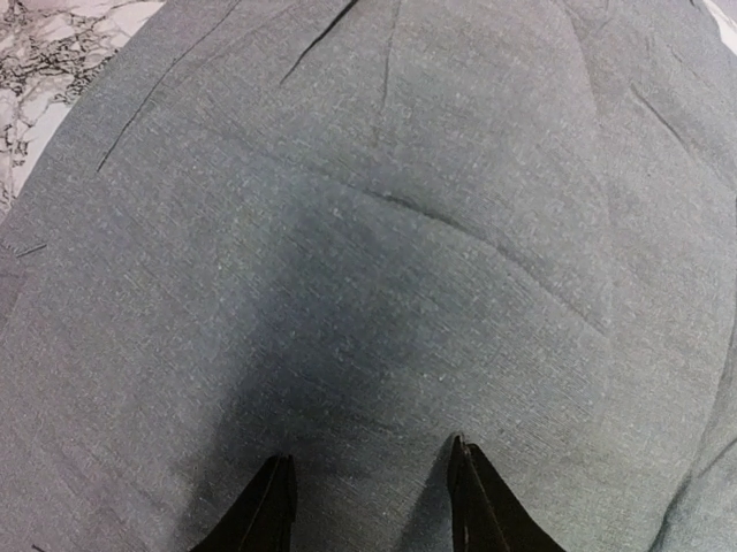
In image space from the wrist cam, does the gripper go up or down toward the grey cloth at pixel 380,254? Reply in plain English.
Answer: In the gripper's camera frame, the direction toward the grey cloth at pixel 380,254 is up.
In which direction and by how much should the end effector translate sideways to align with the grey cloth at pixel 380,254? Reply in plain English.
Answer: The side-to-side move that centers the gripper on the grey cloth at pixel 380,254 is 0.5 centimetres right.
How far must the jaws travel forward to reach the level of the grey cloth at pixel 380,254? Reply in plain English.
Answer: The forward distance from the fingertips along the gripper's axis to the grey cloth at pixel 380,254 is 4.1 centimetres.
